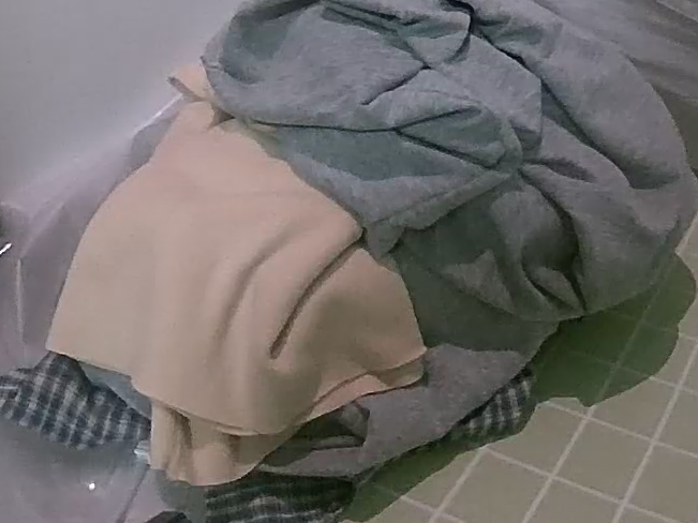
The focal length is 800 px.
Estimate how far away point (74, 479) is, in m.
0.346
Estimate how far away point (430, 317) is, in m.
0.371
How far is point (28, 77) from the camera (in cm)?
45.4
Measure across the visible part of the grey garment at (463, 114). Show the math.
True span ≈ 13.2 cm
Opposite edges: (373, 252), (537, 3)
Span in pixels = √((537 - 373)² + (252 - 3)²) = 298 px
